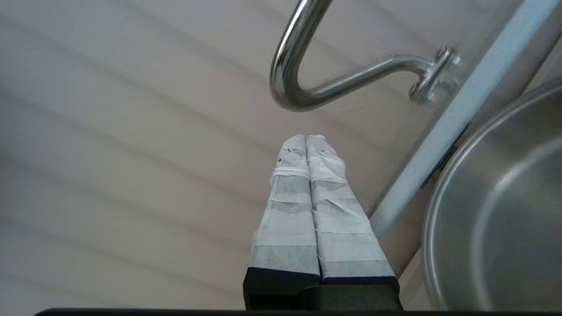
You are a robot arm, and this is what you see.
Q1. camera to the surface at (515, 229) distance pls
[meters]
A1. 0.341

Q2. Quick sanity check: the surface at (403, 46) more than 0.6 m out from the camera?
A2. no

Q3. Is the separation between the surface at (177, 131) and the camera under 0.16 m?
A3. no

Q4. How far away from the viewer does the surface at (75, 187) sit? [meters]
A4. 0.360

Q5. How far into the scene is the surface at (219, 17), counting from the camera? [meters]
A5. 0.333

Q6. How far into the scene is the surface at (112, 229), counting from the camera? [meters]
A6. 0.382

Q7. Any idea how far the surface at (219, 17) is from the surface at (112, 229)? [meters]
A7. 0.306

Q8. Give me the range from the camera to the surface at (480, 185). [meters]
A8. 0.364

